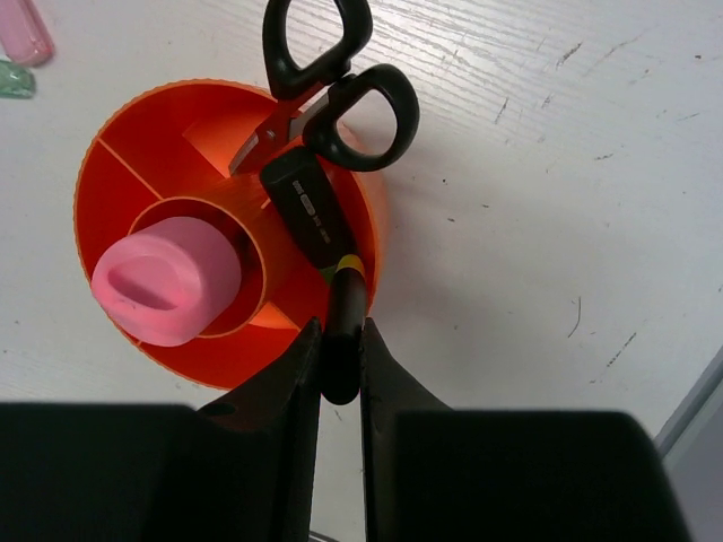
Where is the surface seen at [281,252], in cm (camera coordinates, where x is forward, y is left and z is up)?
(19.0, 3.4, 1.1)

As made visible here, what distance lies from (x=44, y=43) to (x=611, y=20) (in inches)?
13.09

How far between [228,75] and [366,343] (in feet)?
0.730

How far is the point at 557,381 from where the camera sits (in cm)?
30.6

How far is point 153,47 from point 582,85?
0.255 metres

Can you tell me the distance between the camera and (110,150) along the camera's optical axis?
0.636 feet

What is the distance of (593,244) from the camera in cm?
27.2

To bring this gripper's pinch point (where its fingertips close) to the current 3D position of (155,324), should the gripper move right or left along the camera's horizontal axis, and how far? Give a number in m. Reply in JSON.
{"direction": "left", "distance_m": 0.061}

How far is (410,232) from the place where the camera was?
286mm

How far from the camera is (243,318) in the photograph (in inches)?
7.40

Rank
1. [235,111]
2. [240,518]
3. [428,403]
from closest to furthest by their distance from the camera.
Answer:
[240,518] < [428,403] < [235,111]

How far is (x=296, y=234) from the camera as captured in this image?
186 millimetres

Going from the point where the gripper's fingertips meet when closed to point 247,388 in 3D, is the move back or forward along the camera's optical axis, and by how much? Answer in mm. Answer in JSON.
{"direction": "back", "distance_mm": 62}

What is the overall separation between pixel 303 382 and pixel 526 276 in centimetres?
22.6

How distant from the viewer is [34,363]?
369mm

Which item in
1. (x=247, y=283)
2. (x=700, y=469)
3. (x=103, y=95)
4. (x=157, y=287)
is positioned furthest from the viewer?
(x=700, y=469)

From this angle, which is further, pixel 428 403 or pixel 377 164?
pixel 377 164

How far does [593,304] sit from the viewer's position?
0.934 feet

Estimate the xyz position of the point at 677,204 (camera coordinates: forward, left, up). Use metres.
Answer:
(0.258, -0.186, 0.043)

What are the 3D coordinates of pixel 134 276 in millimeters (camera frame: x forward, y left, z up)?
(143, 74, 1)

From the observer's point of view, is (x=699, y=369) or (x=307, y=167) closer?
(x=307, y=167)

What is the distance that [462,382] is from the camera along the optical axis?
31.7 cm

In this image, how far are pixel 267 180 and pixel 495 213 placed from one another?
0.522 feet

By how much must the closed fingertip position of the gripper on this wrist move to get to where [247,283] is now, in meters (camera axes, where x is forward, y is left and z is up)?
(0.037, 0.042, 0.014)

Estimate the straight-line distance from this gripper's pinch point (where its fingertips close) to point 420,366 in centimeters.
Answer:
18.1

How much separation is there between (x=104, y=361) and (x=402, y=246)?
0.859 feet

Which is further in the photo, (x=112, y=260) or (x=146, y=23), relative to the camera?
(x=146, y=23)
